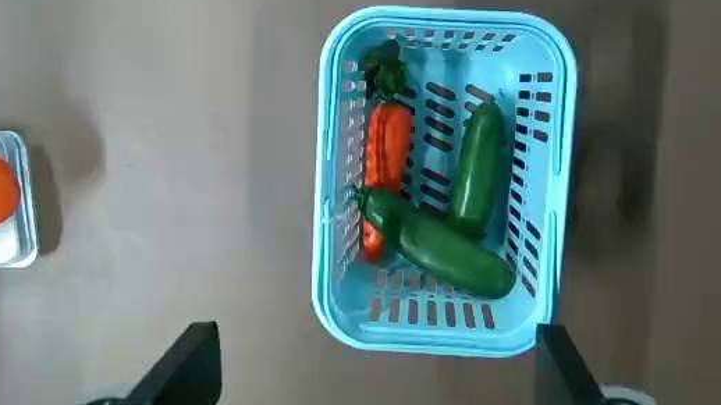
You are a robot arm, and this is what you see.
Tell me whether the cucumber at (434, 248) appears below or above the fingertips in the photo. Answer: In the photo, the cucumber at (434, 248) is above the fingertips.
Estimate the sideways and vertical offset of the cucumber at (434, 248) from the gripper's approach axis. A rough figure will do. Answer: In gripper coordinates, pointing the fingers straight at the cucumber at (434, 248) calls for a shift of 3 cm right and 9 cm down.
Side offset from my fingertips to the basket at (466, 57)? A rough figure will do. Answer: Measured left/right from the fingertips, the basket at (466, 57) sits 7 cm right.
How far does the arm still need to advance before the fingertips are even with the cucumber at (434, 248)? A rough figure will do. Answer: The remaining forward travel before the fingers are even with the cucumber at (434, 248) is 35 cm.
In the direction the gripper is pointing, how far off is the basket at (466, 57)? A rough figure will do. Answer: The forward offset of the basket at (466, 57) from the gripper's fingertips along the approach axis is 42 cm.
